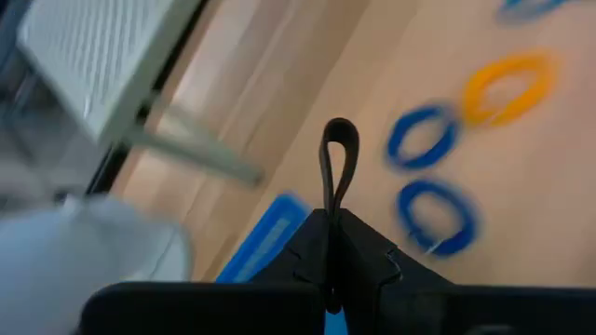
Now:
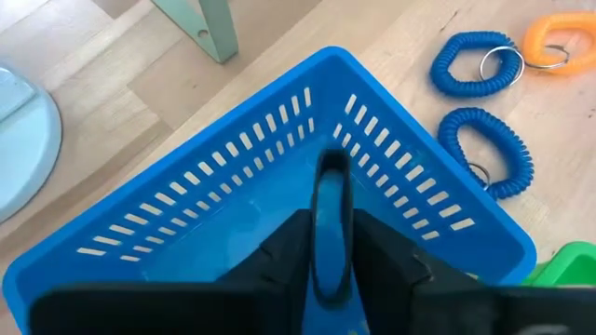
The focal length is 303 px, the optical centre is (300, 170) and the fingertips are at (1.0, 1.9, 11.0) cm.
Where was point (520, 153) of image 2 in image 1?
[466, 208]
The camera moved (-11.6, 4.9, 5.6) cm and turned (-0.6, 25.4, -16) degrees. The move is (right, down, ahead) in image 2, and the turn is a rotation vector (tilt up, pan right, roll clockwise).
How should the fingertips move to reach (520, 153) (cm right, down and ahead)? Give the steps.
Match in image 1: (466, 208)
Lens distortion: small
Corrected for the turn = (466, 208) rotated by (0.6, -25.4, 16) degrees = (305, 222)
Parallax in x = 305 - 520 = -215 px
Pixels from centre = 305 - 300 = 5 px
Depth = (focal length * move right - pixels from centre * move ahead) / parallax = (303 * (-11.6) - 5 * 5.6) / (-215) = (-3514.8 - 28) / (-215) = -3542.8 / (-215) = 16.5 cm
Right of the camera = (x - centre x) * depth / focal length = (520 - 300) * 16.5 / 303 = 12.0 cm
Down from the camera = (y - centre y) * depth / focal length = (153 - 170) * 16.5 / 303 = -0.9 cm
Offset = (right, down, depth) - fingertips = (12.0, -0.9, 16.5) - (1.0, 1.9, 11.0) = (11.0, -2.8, 5.5) cm
Between the fingers? no
